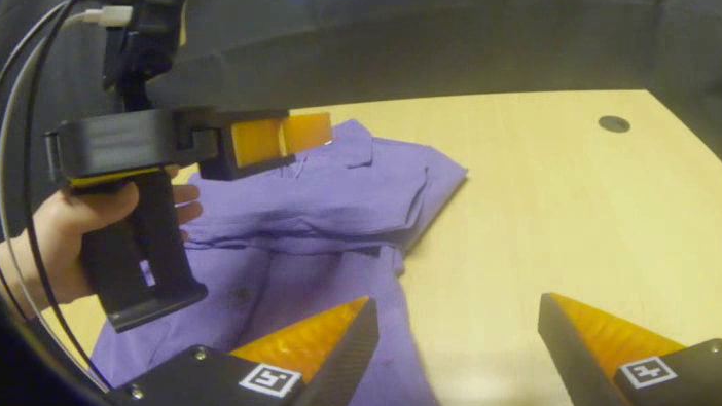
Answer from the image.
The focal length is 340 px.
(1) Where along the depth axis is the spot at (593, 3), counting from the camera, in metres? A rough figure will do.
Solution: Roughly 0.34 m from the viewpoint.
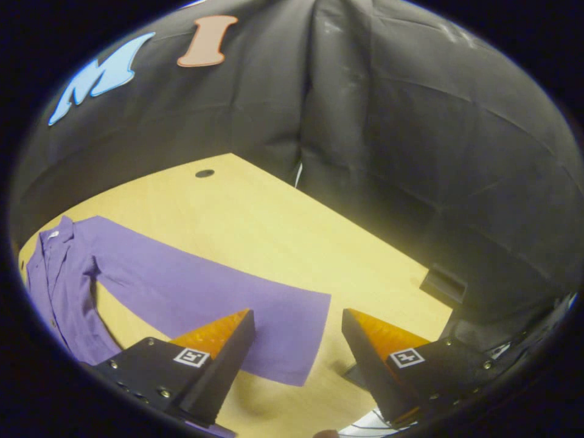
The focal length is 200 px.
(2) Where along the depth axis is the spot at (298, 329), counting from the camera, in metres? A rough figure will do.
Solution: Roughly 0.16 m from the viewpoint.
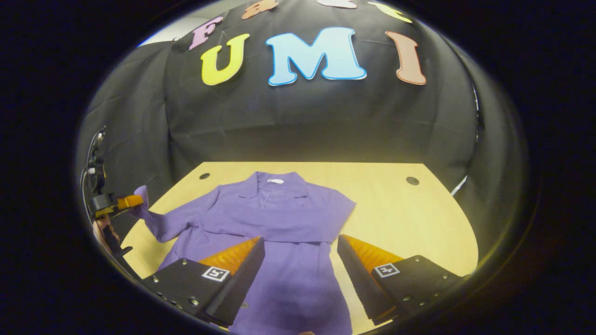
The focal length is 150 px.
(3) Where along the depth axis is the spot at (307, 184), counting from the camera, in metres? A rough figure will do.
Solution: Roughly 0.43 m from the viewpoint.
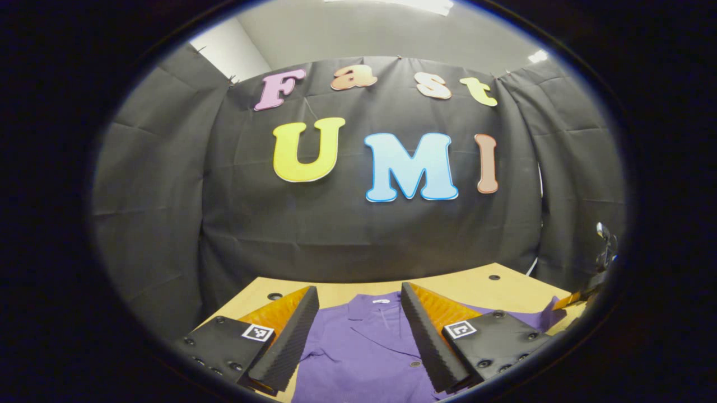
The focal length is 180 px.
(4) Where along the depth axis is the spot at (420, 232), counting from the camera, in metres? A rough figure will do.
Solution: Roughly 0.71 m from the viewpoint.
